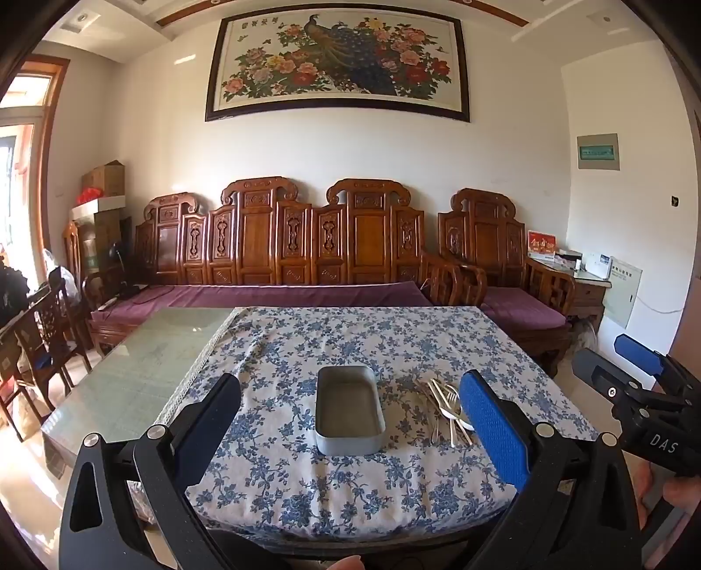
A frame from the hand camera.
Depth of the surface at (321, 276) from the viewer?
1659 mm.
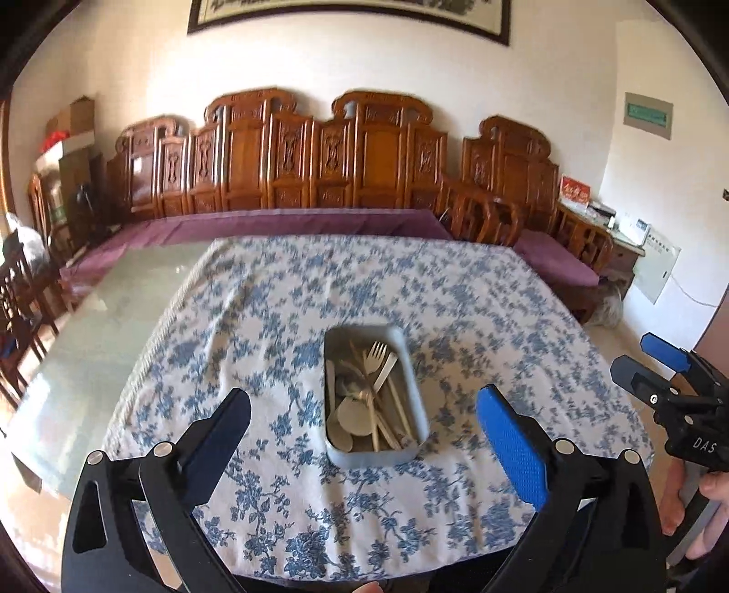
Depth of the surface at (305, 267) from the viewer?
672 mm.
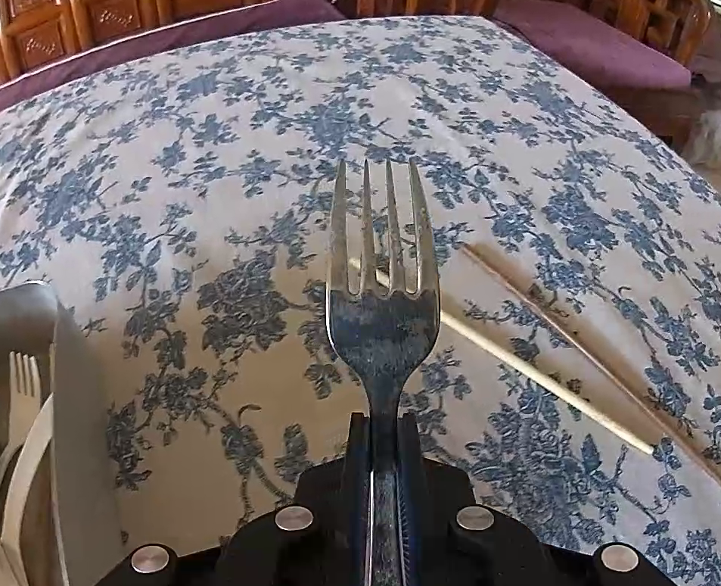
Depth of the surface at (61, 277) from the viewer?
265 mm.
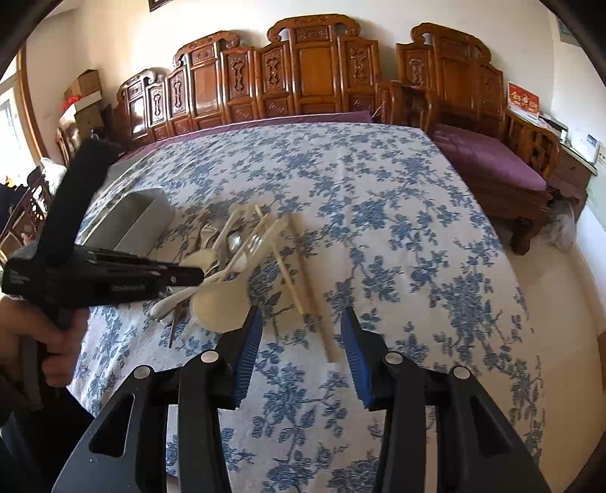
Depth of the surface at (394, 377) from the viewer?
66 mm.
